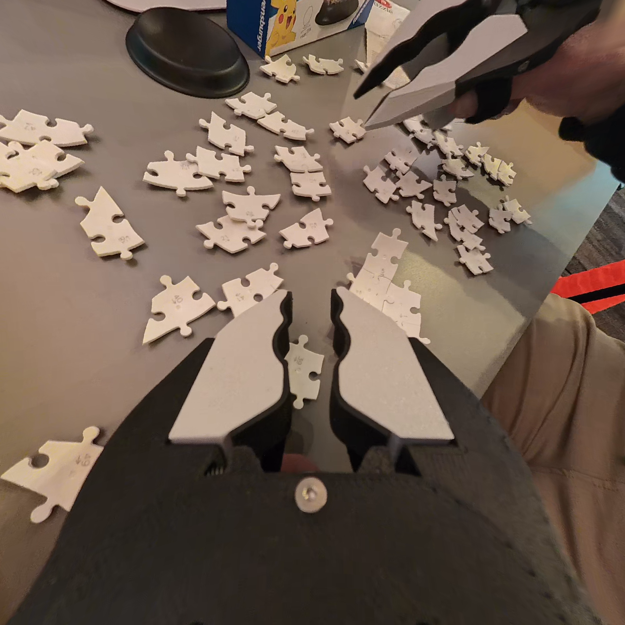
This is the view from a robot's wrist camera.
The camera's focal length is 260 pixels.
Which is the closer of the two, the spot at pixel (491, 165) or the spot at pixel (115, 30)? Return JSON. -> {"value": "spot at pixel (115, 30)"}
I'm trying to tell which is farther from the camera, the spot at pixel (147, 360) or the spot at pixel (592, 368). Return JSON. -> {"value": "spot at pixel (592, 368)"}
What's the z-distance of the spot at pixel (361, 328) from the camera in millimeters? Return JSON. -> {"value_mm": 97}
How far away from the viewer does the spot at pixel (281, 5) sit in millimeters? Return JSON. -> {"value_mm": 218}
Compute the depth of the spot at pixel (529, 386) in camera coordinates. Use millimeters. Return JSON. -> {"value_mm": 277}
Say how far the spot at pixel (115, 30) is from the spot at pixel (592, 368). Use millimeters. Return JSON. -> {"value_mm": 534}
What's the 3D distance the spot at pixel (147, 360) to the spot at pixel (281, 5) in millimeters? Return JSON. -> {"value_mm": 298}
